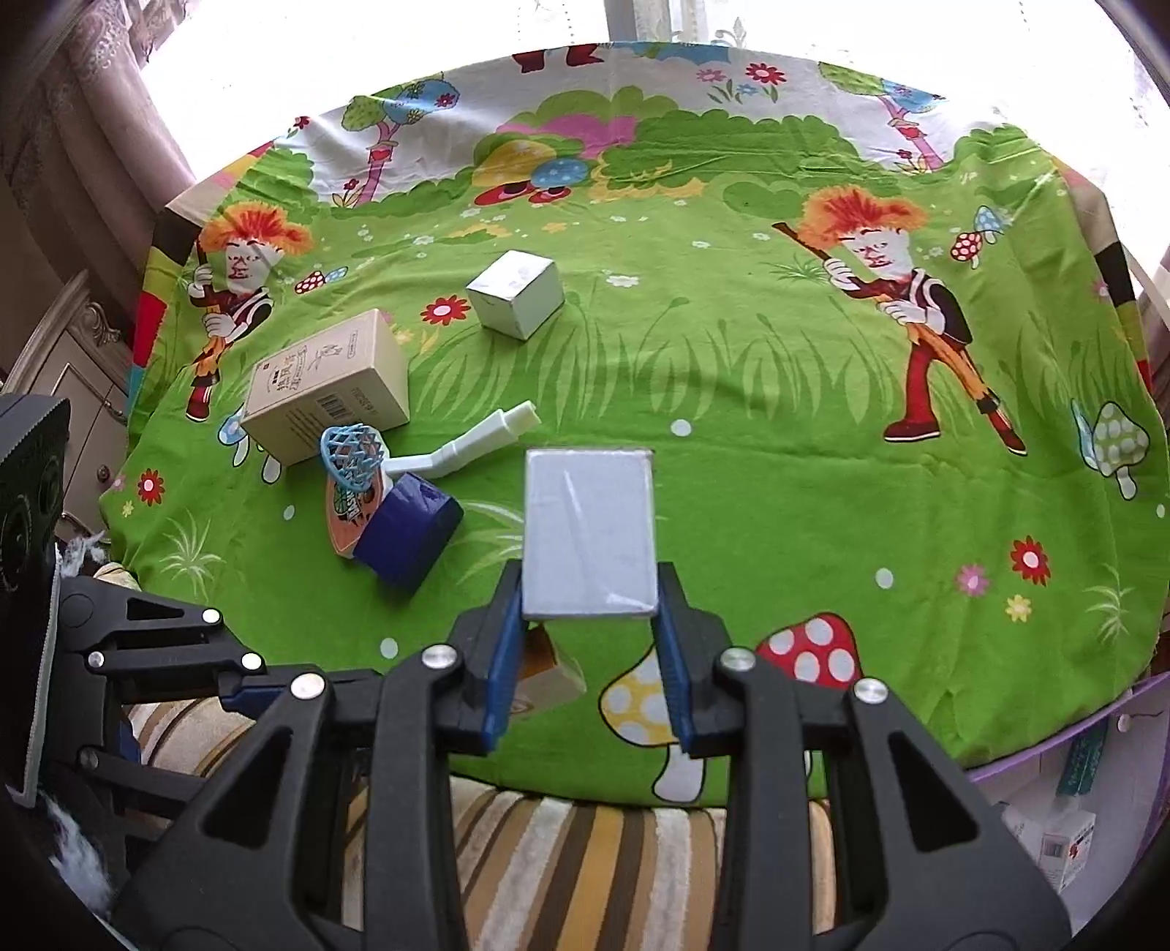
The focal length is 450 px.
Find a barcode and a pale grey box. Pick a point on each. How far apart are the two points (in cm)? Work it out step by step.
Barcode: at (330, 404), depth ~ 21.3 cm
Pale grey box: at (591, 562), depth ~ 10.5 cm
Offset across the image ~ 15.1 cm
Depth offset = 21.3 - 10.5 = 10.8 cm
Total distance = sqrt(offset across the image**2 + depth offset**2) = sqrt(15.1**2 + 10.8**2) = 18.6 cm
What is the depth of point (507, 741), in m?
0.15
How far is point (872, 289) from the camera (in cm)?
26.5
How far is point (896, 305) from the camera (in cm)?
25.4
